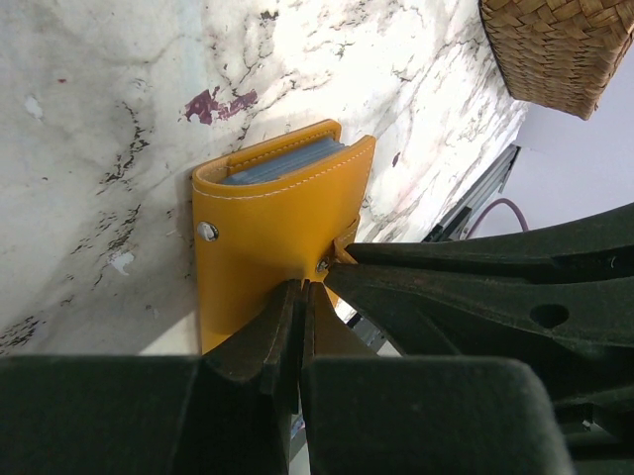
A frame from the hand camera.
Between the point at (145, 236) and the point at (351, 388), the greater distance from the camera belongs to the point at (145, 236).
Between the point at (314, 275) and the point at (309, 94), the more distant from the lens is the point at (314, 275).
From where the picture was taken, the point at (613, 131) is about 0.557 m away.
